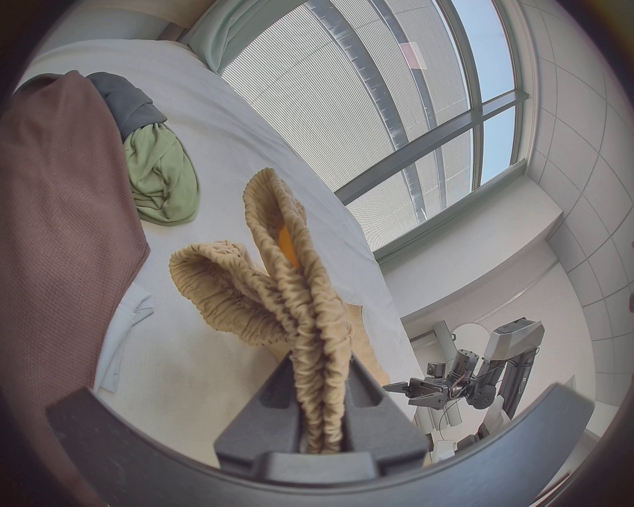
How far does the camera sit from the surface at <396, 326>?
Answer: I'd say 808 mm.
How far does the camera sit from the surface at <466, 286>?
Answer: I'd say 1546 mm.
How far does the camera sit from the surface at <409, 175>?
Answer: I'd say 1361 mm.
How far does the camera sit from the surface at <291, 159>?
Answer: I'd say 758 mm.
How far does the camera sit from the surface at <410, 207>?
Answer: I'd say 1668 mm.
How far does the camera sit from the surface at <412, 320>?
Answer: I'd say 2082 mm.
